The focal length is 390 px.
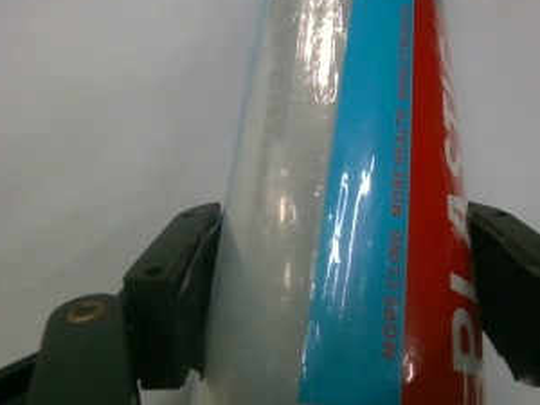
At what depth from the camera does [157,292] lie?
0.223 feet

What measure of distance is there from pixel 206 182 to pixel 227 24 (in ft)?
0.239

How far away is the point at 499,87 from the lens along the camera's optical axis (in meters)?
0.160

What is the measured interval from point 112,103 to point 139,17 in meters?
0.043

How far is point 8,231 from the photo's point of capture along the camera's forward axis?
123mm

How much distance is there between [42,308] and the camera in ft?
0.377

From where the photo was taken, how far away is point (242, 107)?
14.7 centimetres

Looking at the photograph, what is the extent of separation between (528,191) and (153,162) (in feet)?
0.451

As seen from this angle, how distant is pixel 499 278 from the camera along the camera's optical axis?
0.237ft

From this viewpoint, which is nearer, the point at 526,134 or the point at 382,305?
the point at 382,305

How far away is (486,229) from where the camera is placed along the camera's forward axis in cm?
7.6

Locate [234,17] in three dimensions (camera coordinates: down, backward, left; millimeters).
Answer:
(-77, -165, 14)

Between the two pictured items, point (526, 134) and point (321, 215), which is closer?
point (321, 215)

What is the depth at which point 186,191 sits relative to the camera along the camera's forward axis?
13.2cm

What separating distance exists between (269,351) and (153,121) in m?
0.099

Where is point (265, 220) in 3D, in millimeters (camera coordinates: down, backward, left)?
(4, -79, 1)

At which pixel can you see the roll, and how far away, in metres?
(344, 213), 0.073 metres

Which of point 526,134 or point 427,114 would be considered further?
point 526,134
